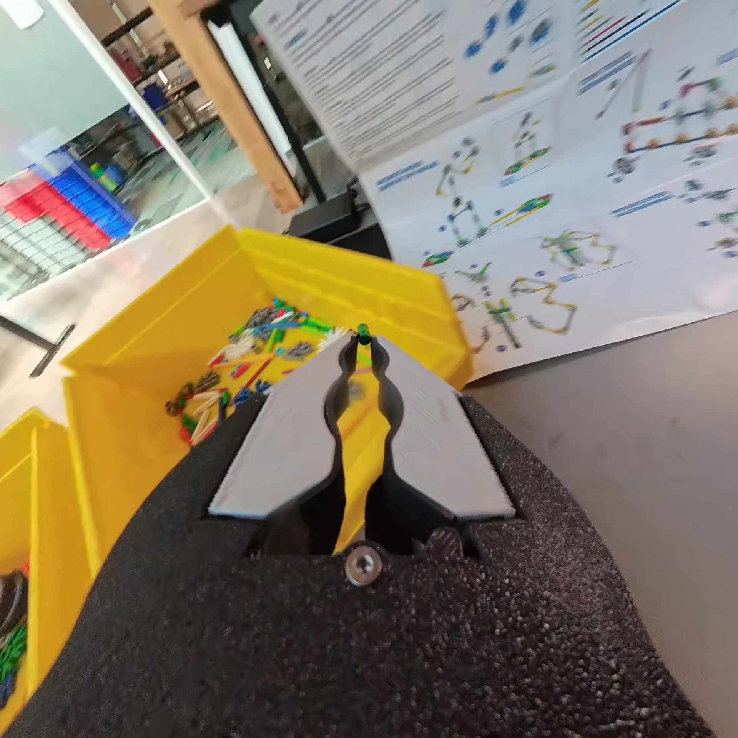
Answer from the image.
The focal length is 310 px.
Query: Measure how far the folded instruction sheet at (559, 200) and the yellow bin at (160, 327) are from each other.
Result: 42.7 cm
Query: From where this photo was taken, how far away is the yellow bin at (160, 327)?
Result: 32.4 cm
Query: What's the camera depth reading for the spot at (570, 193)?
Result: 30.7 cm
Query: How far into the scene is the folded instruction sheet at (559, 200), counting from the camera?
Result: 30.8 cm
Query: If you measured straight from the spot at (330, 308) to the spot at (6, 85) with a ruler, what would you get?
Result: 445.7 cm
Query: In this picture, how far from the camera is the spot at (6, 85)?
Result: 260.9 cm
Query: Is the spot at (23, 62) farther from the camera than the spot at (330, 308), or is it the other way around?
Result: the spot at (23, 62)
